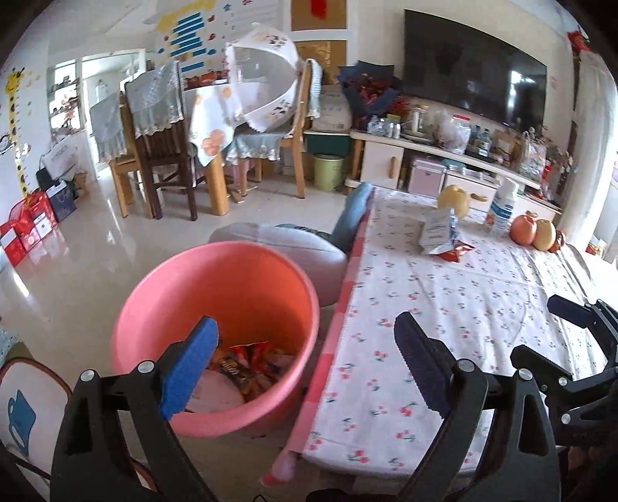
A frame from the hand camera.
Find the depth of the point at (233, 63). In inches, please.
Close to 32.7 inches.

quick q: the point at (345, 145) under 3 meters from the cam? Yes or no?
Yes.

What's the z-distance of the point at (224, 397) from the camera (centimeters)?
I'd estimate 20.6 centimeters.

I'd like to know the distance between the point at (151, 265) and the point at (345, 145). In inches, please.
It comes to 53.4 inches.

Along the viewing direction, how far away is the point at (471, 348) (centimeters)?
The camera is 21.4 centimeters from the point at (471, 348).

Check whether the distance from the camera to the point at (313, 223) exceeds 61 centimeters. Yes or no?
Yes.

